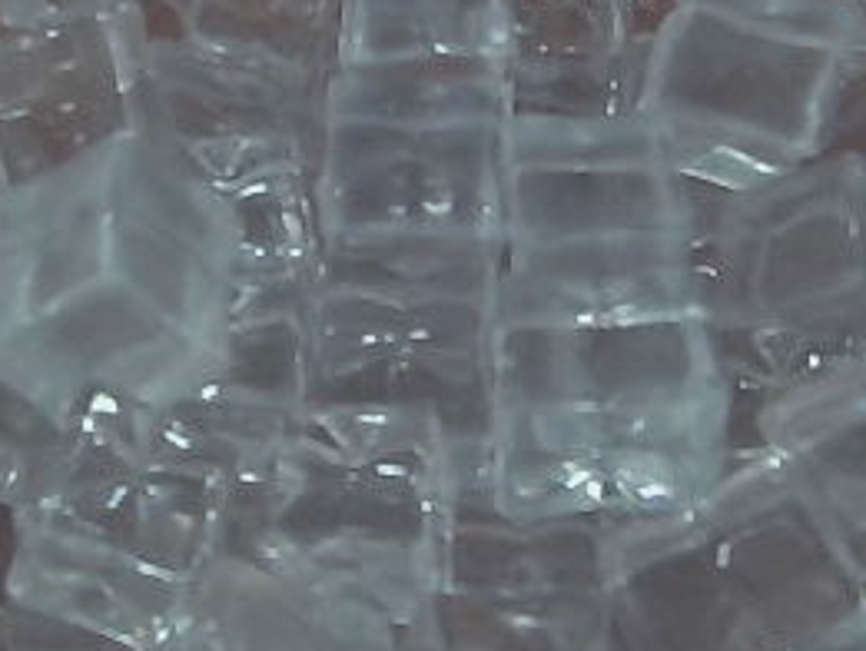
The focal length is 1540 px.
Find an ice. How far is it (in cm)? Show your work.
Pixel: (748, 61)
Edge pixels: (655, 46), (833, 110)
Apparent size = √((833 - 655)² + (110 - 46)²) = 189 px
Real size ≈ 2.4 cm
Depth = focal length × real size / apparent size = 1540 × 2.4 / 189 = 19.6 cm
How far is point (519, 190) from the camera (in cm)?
18.9
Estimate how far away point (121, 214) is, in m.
0.169
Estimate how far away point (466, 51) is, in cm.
20.2
